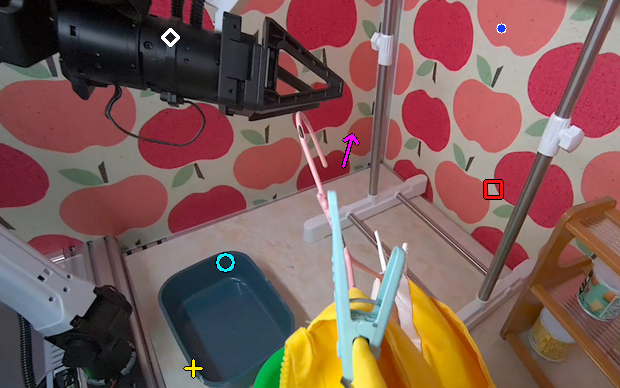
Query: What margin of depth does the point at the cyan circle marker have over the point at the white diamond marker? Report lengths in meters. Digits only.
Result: 0.443
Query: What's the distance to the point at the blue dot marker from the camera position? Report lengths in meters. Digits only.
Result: 0.655
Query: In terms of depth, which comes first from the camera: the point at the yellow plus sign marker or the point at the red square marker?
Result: point at the yellow plus sign marker
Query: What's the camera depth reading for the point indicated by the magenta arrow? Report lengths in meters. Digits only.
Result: 1.015
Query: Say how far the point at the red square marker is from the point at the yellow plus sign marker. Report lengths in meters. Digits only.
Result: 0.698
